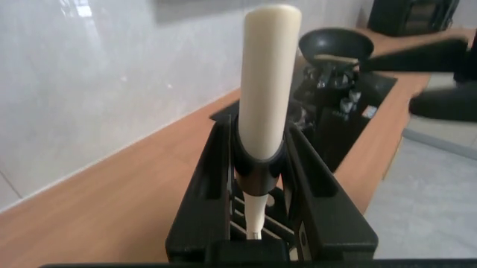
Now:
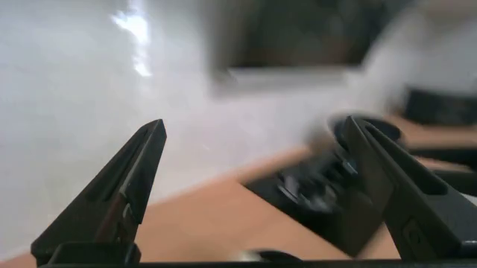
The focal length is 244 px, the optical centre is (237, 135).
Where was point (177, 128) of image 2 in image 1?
[126, 68]
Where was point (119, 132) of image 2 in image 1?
[51, 82]
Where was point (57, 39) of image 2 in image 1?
out of view
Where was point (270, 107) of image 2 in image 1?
[232, 32]
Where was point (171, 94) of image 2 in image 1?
[105, 25]
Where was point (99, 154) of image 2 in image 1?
[33, 112]
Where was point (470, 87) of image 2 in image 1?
out of view
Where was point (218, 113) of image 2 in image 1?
[172, 45]
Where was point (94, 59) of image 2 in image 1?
out of view
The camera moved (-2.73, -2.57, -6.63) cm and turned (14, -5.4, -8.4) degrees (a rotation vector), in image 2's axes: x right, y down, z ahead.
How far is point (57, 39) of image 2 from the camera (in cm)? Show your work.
In image 1: out of view, so can't triangulate
Depth: about 48.2 cm
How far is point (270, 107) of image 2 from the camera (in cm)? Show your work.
In image 1: (232, 32)
Lens distortion: small
With the camera's turn undone = (232, 32) rotated by (-14, 5.4, 8.4) degrees = (265, 98)
Shift in y = 98 - 107 = -9 px, too small to triangulate
Depth: about 101.9 cm
